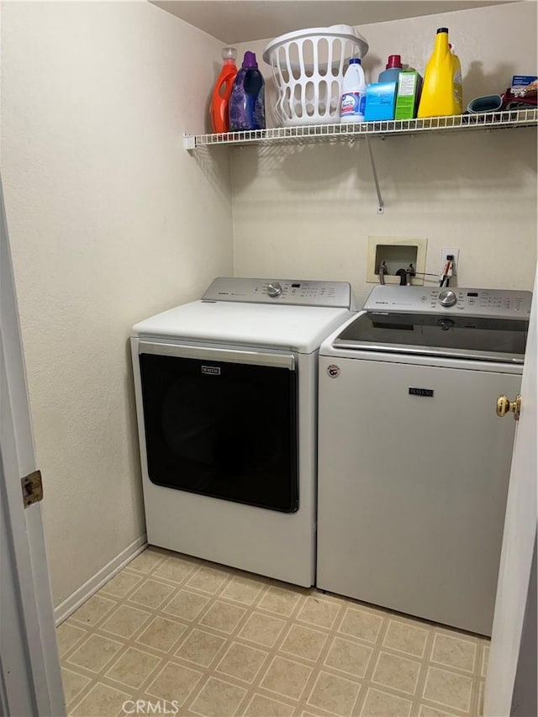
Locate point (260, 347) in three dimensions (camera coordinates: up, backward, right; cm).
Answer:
(4, -175, -3)

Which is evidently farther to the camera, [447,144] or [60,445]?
[447,144]

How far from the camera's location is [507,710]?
1.01 meters

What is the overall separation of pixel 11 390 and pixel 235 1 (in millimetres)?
1691

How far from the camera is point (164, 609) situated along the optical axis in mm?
1846

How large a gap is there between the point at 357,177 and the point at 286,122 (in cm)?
40

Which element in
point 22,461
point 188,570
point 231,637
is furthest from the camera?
point 188,570

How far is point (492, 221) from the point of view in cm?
208

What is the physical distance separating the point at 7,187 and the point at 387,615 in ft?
5.80

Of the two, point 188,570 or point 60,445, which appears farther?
point 188,570

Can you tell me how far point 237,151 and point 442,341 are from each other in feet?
4.54

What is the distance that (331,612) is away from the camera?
5.99 ft

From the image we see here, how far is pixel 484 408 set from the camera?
1.53 metres

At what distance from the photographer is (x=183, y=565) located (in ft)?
6.81

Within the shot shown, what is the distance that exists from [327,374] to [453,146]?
1091mm

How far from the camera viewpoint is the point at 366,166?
2234mm

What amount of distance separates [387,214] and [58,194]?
1297mm

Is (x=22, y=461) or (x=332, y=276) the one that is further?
(x=332, y=276)

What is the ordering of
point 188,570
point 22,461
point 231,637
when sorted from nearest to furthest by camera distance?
point 22,461
point 231,637
point 188,570

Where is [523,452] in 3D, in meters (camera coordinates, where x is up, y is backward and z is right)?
(-0.18, -1.04, 0.50)

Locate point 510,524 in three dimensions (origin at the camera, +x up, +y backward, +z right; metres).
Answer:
(-0.36, -1.18, 0.53)

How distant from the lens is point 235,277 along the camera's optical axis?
2.48 m

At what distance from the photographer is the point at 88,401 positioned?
5.99 ft
